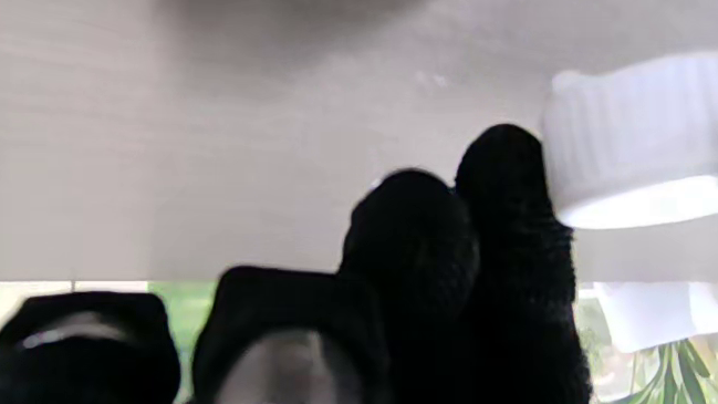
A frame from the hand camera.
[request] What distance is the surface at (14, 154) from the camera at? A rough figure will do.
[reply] The camera is 0.15 m from the surface at (14, 154).
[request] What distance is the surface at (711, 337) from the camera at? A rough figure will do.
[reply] The camera is 0.71 m from the surface at (711, 337).
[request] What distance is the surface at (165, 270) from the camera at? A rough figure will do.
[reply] The camera is 0.32 m from the surface at (165, 270).
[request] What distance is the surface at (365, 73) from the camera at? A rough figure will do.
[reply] The camera is 0.12 m from the surface at (365, 73).
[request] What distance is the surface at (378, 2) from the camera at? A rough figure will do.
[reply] The camera is 0.10 m from the surface at (378, 2).
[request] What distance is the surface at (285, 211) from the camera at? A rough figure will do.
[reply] The camera is 0.22 m from the surface at (285, 211).
